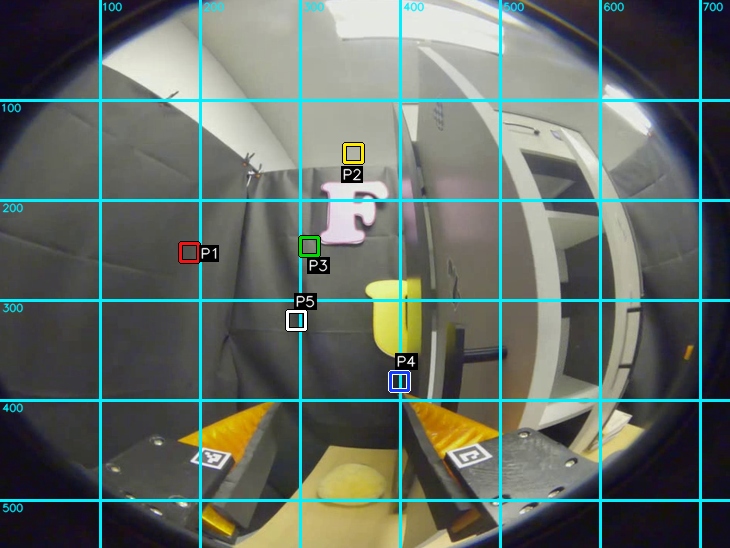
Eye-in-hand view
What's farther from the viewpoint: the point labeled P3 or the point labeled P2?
the point labeled P2
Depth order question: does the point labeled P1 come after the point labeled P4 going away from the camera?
no
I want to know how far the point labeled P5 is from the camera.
0.899 meters
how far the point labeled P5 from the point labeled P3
0.346 meters
